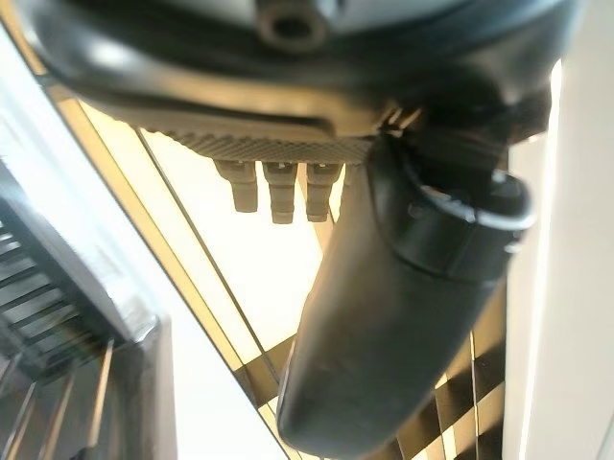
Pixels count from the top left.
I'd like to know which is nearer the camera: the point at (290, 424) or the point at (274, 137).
point at (274, 137)
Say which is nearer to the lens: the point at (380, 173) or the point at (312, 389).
point at (380, 173)
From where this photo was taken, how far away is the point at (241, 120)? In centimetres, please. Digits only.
5.5
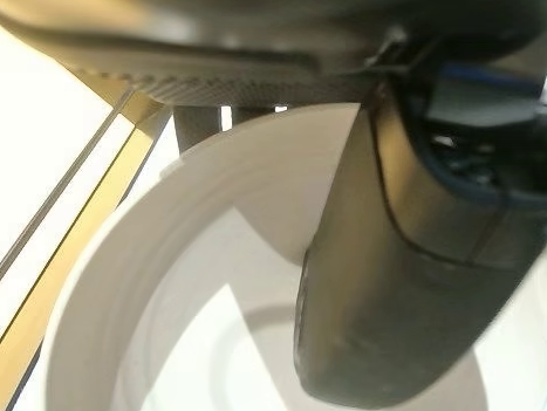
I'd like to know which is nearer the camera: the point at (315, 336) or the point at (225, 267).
point at (315, 336)
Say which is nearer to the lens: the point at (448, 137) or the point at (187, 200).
point at (448, 137)
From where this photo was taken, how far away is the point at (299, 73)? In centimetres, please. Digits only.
6.1
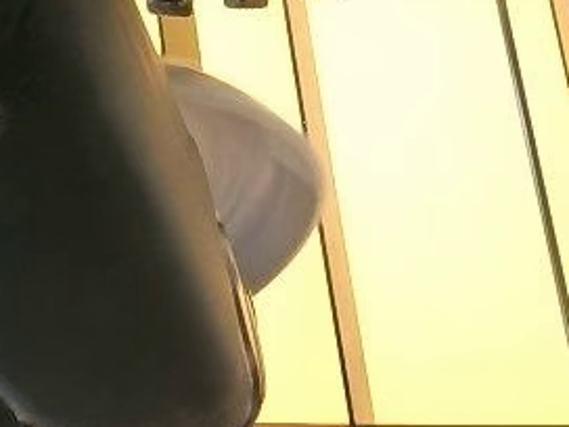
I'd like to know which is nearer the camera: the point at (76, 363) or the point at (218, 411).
point at (76, 363)
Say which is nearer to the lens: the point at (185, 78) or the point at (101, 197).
point at (101, 197)
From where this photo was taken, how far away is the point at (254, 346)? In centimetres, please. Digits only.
13.1
